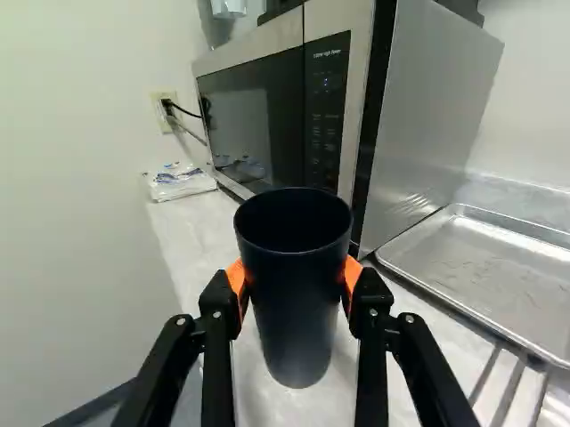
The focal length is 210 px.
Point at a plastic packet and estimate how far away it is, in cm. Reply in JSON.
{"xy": [181, 181], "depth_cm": 59.9}
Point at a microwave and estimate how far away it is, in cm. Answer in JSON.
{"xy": [276, 116], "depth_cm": 30.0}
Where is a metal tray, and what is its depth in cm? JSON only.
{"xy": [499, 258], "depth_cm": 34.6}
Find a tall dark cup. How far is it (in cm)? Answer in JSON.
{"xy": [297, 312], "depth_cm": 13.0}
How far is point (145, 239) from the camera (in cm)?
71.1
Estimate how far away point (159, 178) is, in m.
0.59
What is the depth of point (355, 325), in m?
0.13
